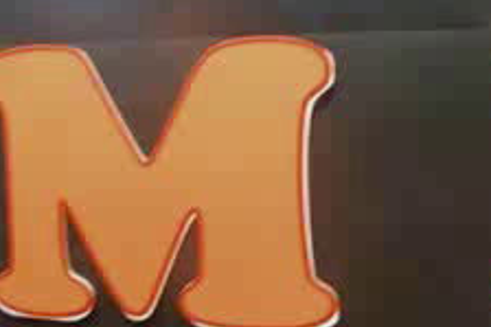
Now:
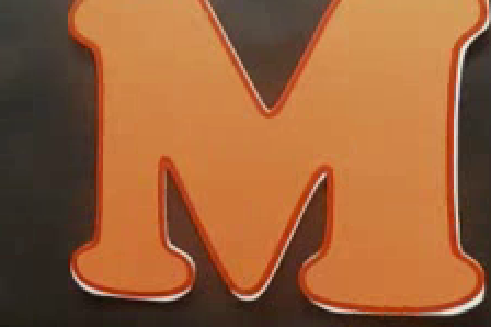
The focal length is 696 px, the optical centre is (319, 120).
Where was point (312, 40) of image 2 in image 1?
[179, 99]
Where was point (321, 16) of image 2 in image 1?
[187, 77]
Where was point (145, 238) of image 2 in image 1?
[51, 268]
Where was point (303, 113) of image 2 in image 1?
[174, 162]
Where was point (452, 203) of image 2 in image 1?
[305, 238]
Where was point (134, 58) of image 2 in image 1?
[32, 114]
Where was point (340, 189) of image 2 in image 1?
[209, 227]
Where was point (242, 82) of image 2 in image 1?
[122, 135]
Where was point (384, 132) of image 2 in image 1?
[243, 178]
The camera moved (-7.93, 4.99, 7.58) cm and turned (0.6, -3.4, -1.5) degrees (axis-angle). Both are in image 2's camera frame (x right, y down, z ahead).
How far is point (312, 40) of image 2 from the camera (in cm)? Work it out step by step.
In image 1: (179, 99)
Lens distortion: too large to triangulate
Estimated depth ≈ 52.3 cm
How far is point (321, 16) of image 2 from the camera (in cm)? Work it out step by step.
In image 1: (187, 77)
Lens distortion: too large to triangulate
Estimated depth ≈ 52.6 cm
